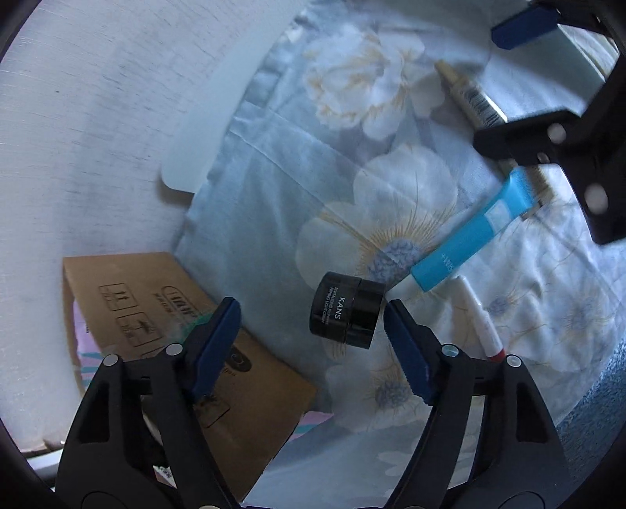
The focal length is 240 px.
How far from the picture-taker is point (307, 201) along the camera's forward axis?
13.1 cm

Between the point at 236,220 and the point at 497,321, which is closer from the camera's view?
the point at 497,321

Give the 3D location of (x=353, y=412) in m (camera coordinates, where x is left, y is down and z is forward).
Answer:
(-0.025, 0.098, 0.119)

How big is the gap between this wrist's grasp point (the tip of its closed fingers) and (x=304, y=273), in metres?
0.021

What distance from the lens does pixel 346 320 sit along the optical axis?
0.320 ft

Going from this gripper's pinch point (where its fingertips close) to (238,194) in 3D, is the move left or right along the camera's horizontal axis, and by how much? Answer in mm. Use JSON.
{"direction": "left", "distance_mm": 46}

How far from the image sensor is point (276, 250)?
13.8 centimetres

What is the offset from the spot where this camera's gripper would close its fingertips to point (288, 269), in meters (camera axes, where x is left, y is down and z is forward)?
(0.013, -0.023, 0.005)

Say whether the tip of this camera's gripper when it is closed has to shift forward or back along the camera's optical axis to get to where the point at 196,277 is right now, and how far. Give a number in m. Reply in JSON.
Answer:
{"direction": "forward", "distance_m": 0.027}

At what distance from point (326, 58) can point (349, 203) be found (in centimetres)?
10.1

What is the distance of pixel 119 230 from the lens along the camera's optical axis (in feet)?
0.424

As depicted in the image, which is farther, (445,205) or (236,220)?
(236,220)

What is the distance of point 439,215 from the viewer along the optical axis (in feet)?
0.359

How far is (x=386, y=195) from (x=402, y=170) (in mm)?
16

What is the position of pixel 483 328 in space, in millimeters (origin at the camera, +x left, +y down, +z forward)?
(-87, 41, 95)

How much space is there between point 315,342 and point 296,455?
0.101m

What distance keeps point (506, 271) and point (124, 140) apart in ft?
0.750

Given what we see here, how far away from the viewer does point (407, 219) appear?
4.52 inches

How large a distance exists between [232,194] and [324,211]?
6.1 cm

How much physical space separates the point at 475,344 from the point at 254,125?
184 mm

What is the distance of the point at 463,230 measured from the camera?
9.8cm

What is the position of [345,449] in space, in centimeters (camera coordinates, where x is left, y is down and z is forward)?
(-2.2, 13.5, 11.9)

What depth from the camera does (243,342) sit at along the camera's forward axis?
13.3 centimetres

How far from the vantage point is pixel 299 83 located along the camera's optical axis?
127mm
